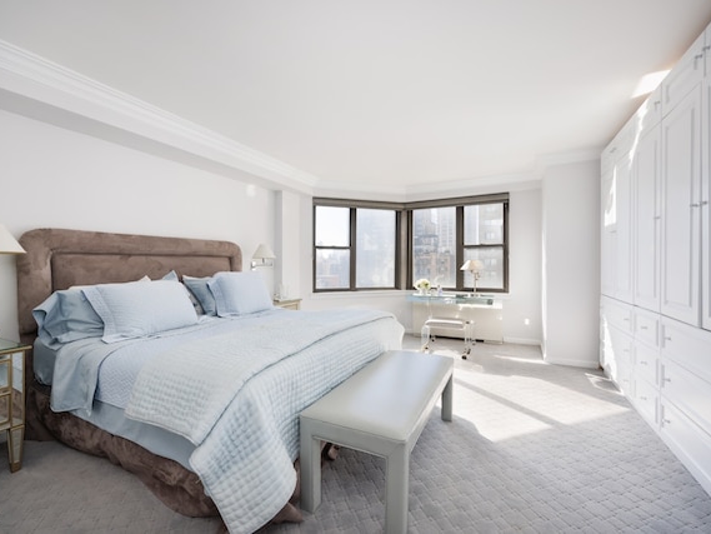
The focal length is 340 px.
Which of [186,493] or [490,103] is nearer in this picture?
[186,493]

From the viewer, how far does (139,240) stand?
3.12 m

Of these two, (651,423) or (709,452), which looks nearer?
(709,452)

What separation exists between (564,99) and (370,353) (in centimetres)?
260

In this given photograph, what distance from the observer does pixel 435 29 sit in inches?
80.1

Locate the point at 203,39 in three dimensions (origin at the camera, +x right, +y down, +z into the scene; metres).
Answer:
(-0.93, -1.38, 2.06)

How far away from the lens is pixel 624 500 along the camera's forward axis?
1.84 metres

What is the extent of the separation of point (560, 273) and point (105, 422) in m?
4.57

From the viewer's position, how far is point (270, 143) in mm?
3828

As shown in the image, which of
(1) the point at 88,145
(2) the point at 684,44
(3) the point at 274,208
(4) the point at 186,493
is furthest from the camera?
(3) the point at 274,208

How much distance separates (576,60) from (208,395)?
3008 millimetres

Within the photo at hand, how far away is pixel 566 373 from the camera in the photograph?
3.86 metres

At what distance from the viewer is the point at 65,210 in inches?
106

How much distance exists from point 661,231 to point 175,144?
3926mm

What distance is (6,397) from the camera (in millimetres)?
1928

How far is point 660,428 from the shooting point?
7.97ft

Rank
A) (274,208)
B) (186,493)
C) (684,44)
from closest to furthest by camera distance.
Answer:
(186,493), (684,44), (274,208)

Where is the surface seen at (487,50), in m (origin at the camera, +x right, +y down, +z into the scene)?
(0.84, -1.38, 2.24)

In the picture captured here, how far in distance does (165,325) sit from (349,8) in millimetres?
2370

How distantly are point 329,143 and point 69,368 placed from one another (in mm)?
3091

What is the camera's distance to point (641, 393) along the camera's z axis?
273 centimetres

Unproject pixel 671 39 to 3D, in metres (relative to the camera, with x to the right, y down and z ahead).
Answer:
(1.91, -1.38, 2.16)

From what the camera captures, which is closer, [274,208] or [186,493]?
[186,493]
